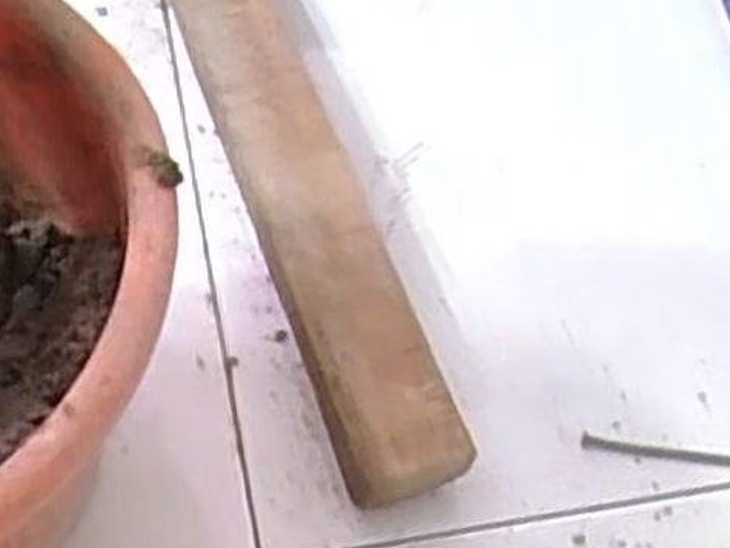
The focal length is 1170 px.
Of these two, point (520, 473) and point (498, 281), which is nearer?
point (520, 473)

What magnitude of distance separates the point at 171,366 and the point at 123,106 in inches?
7.35

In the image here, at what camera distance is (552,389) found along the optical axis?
56.2cm

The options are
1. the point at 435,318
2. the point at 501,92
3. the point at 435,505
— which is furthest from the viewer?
the point at 501,92

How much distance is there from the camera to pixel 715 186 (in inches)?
25.27

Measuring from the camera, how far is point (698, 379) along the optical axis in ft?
1.863

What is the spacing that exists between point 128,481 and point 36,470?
0.210 meters

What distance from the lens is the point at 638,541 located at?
1.719ft

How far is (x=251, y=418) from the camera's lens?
0.549m

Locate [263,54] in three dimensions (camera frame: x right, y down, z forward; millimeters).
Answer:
(-54, -117, 626)

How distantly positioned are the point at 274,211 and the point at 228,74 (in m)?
0.096

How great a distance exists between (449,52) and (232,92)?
0.140 m

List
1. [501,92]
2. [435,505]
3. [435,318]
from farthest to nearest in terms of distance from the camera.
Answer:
[501,92], [435,318], [435,505]

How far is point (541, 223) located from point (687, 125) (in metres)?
0.106

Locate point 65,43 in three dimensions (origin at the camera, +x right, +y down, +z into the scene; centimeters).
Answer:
(-10.5, -8.1, 40.5)

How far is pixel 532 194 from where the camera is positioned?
0.637 metres

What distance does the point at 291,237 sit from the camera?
0.554 meters

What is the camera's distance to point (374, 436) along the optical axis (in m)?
0.499

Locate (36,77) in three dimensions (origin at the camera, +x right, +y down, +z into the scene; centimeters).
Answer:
(-12.4, -7.4, 43.5)

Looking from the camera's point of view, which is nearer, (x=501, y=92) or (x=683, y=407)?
(x=683, y=407)

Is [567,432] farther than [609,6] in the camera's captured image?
No

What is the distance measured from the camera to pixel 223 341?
1.849 feet

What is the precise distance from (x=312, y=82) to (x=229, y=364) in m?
0.164
